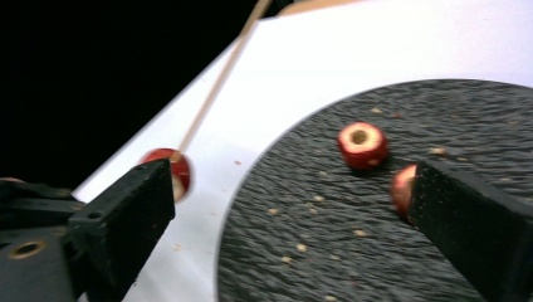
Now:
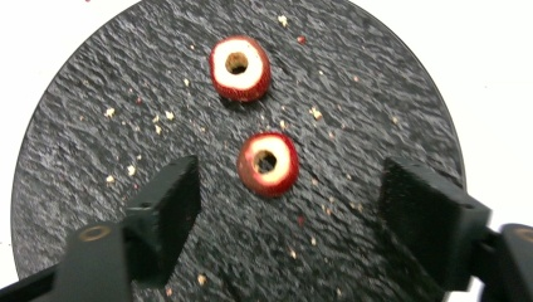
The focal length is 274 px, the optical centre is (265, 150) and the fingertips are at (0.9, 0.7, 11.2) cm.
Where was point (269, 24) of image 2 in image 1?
[367, 116]
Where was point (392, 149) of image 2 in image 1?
[530, 153]
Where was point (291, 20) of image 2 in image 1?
[381, 109]
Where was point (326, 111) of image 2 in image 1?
[443, 146]
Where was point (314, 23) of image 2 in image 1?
[402, 102]
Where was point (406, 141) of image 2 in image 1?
out of view
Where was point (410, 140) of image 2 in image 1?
out of view
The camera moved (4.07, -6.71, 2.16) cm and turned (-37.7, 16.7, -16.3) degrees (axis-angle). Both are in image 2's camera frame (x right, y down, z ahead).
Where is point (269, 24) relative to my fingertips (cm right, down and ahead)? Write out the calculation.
Same point in image 1: (367, 116)
Lens distortion: small
With the camera's turn undone = (367, 116) rotated by (37.7, -16.7, 16.3) degrees = (336, -74)
Shift in y = -74 - 24 = -98 px
Pixels from centre = -74 - 150 = -224 px
Depth = (focal length * move down - pixels from centre * move ahead) / shift = (274 * (-6.71) - (-224) * 2.16) / (-98) = (-1838.54 - (-483.84)) / (-98) = -1354.7 / (-98) = 13.8 cm
Right of the camera = (x - centre x) * depth / focal length = (269 - 265) * 13.8 / 274 = 0.2 cm
Down from the camera = (y - centre y) * depth / focal length = (24 - 150) * 13.8 / 274 = -6.3 cm
From the fingertips = (right, down, depth) - fingertips = (0.2, -6.3, 13.8) - (0.9, 0.7, 11.2) = (-0.7, -7.0, 2.6) cm
Between the fingers? no
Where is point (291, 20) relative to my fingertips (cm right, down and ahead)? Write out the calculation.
Same point in image 1: (381, 109)
Lens distortion: small
With the camera's turn undone = (381, 109) rotated by (37.7, -16.7, 16.3) degrees = (355, -76)
Shift in y = -76 - 20 = -96 px
Pixels from centre = -76 - 150 = -226 px
Depth = (focal length * move down - pixels from centre * move ahead) / shift = (274 * (-6.71) - (-226) * 2.16) / (-96) = (-1838.54 - (-488.16)) / (-96) = -1350.38 / (-96) = 14.1 cm
Right of the camera = (x - centre x) * depth / focal length = (291 - 265) * 14.1 / 274 = 1.3 cm
Down from the camera = (y - centre y) * depth / focal length = (20 - 150) * 14.1 / 274 = -6.7 cm
From the fingertips = (right, down, depth) - fingertips = (1.3, -6.7, 14.1) - (0.9, 0.7, 11.2) = (0.4, -7.4, 2.9) cm
Between the fingers? no
